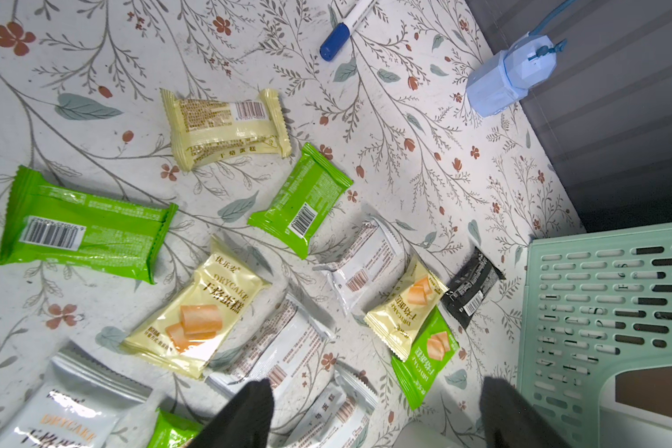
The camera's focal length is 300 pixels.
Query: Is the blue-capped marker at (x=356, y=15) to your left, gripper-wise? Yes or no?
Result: yes
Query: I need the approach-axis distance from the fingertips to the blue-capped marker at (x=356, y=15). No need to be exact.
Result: 12 inches
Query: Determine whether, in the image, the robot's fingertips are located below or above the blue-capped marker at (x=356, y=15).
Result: below
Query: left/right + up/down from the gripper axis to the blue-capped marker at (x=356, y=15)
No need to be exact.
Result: 1 inch left, then 5 inches up
